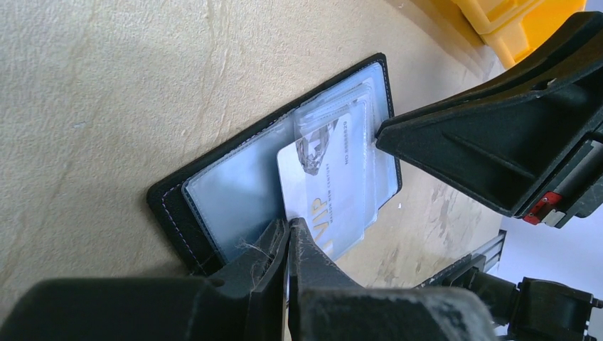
1. What depth does the camera see the surface at [274, 206] at (cm)? A rough figure will do. Number only.
15
2. Between the surface at [584, 143] and the surface at [98, 69], how far is it (cm)? A rough figure will do. Number only.
19
3. Judge whether the surface at [454, 142] lies more than 10 cm away from the camera. Write 1 for yes and 0 for no.
1
4. Let me know the depth of the surface at [468, 140]. Use cm. A rough figure will do. Number only.
16
5. What's the camera's distance to the surface at [98, 69] (cm)? A rough figure will do. Number only.
9
6. Tell me the distance from the viewpoint to the surface at [518, 47]. Use cm. A rough figure will do. Number only.
30
7. Is the surface at [584, 143] at less than 20 cm from the camera? Write 1 for yes and 0 for no.
1
8. What distance is the surface at [195, 23] from the camera at (cm)? A rough figure will do. Number only.
11
